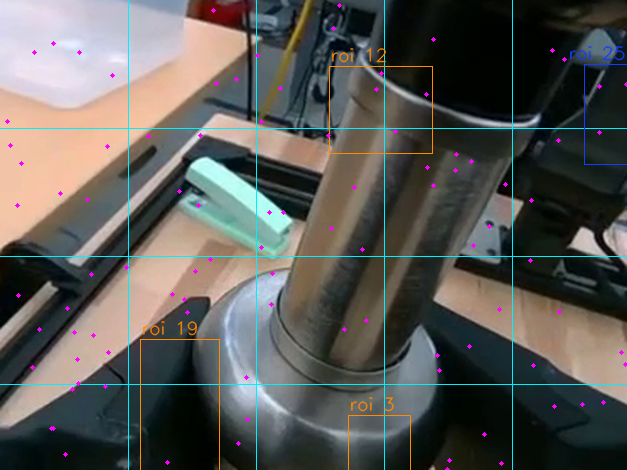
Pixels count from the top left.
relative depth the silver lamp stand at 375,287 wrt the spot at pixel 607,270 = -20.6 inches.
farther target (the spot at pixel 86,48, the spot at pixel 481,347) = The spot at pixel 86,48.
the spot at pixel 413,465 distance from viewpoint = 3.1 inches.
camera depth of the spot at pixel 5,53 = 23.6 inches.
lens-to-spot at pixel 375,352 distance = 3.0 inches.
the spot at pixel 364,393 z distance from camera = 3.1 inches.
